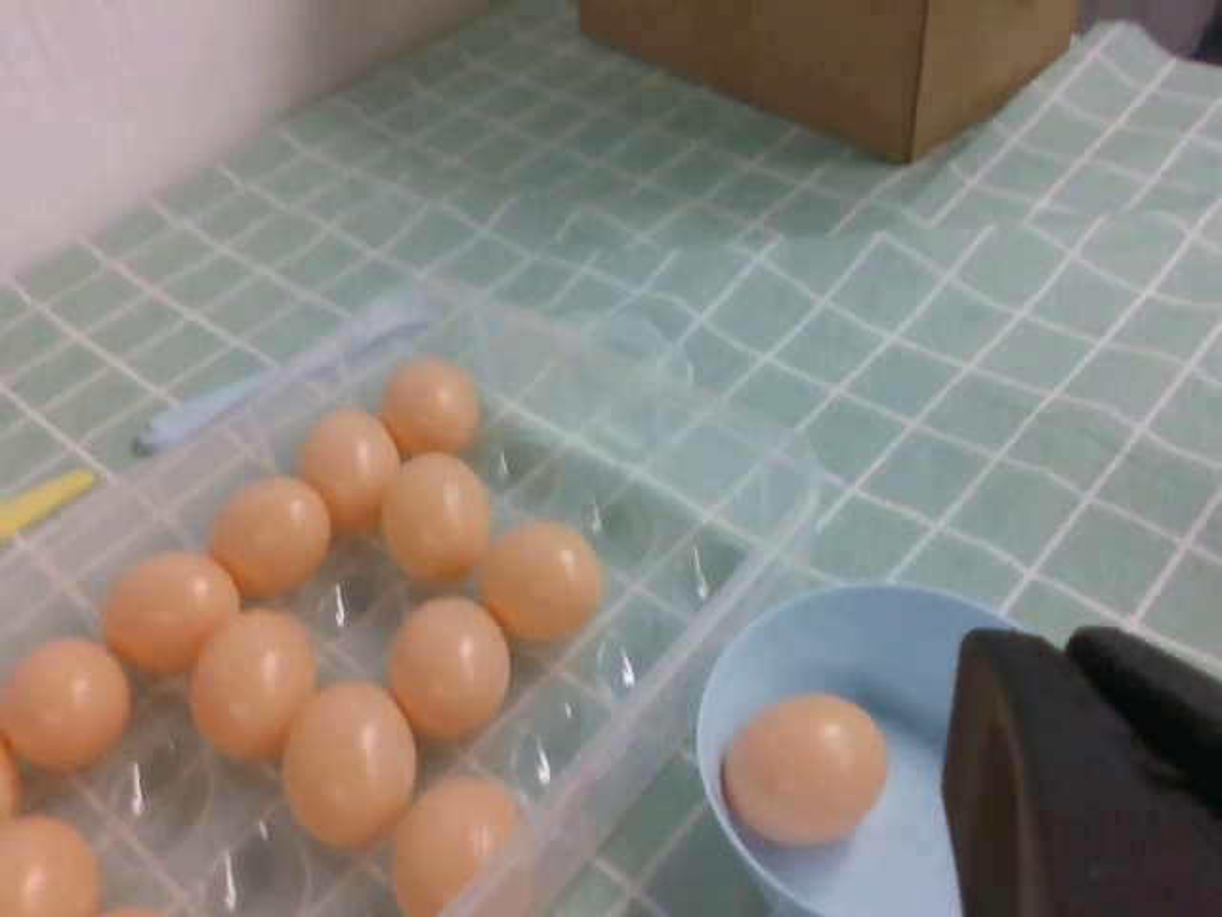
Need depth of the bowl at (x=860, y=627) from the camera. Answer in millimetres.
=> around 401mm
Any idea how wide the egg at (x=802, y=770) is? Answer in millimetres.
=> around 45mm
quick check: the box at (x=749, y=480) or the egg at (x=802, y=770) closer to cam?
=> the egg
